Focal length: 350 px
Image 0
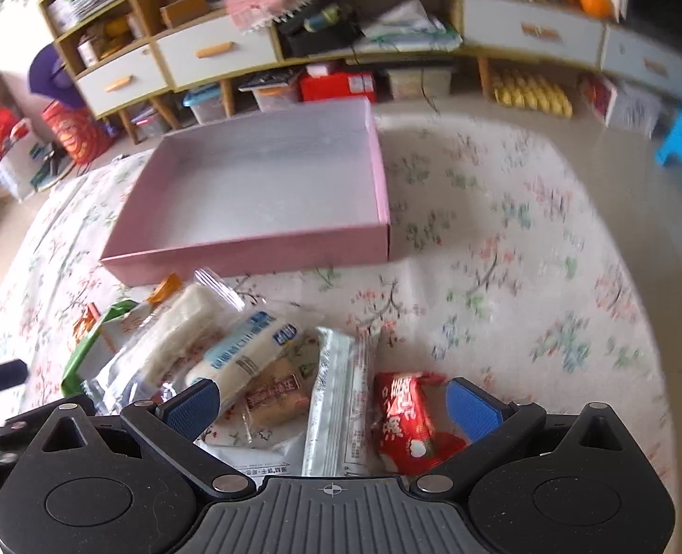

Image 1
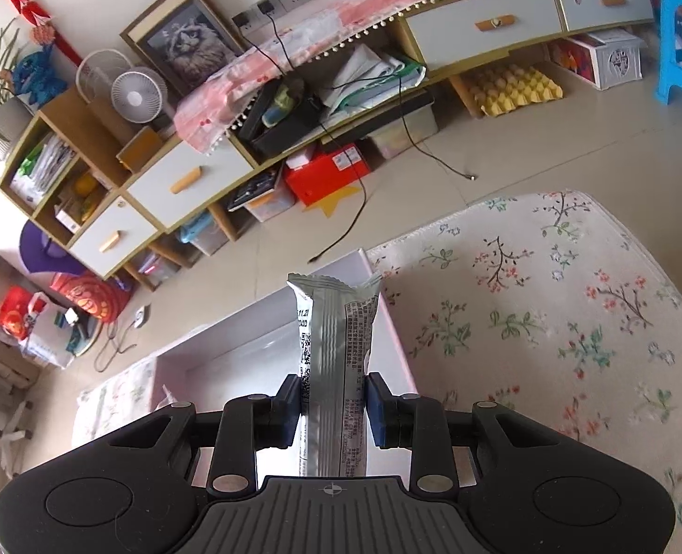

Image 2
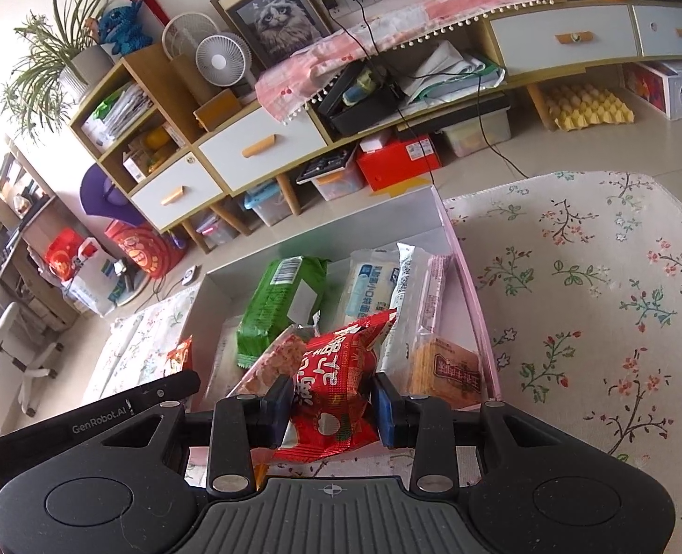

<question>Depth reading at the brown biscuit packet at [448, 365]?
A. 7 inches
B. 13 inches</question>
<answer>A</answer>
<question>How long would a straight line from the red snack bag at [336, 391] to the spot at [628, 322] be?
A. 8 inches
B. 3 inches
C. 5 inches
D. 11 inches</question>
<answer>A</answer>
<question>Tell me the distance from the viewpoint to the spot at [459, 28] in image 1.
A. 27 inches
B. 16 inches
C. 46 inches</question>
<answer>A</answer>
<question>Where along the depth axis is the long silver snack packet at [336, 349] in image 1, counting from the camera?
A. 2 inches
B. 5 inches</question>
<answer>B</answer>
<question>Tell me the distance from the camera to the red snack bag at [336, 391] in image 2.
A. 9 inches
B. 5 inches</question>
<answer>B</answer>
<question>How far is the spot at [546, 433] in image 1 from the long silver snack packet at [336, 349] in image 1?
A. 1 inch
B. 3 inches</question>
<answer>B</answer>
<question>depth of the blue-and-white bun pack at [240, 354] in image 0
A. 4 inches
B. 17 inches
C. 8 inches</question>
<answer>C</answer>
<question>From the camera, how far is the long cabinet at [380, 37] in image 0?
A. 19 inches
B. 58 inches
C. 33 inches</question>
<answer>C</answer>
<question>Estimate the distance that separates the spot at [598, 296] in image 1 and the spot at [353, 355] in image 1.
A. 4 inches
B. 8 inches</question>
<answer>B</answer>
